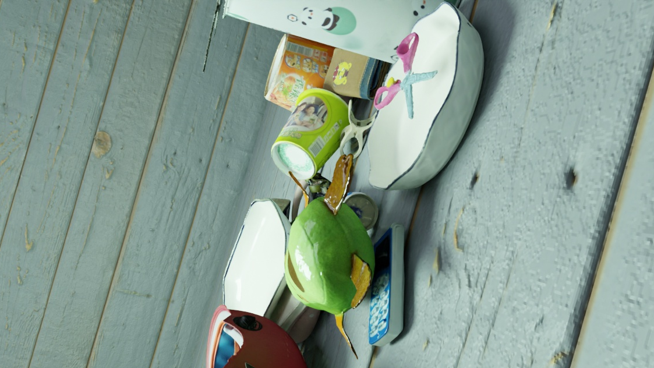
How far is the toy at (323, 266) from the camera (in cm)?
59.1
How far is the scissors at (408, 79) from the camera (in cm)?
55.3
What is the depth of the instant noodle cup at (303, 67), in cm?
95.4
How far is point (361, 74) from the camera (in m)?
0.829
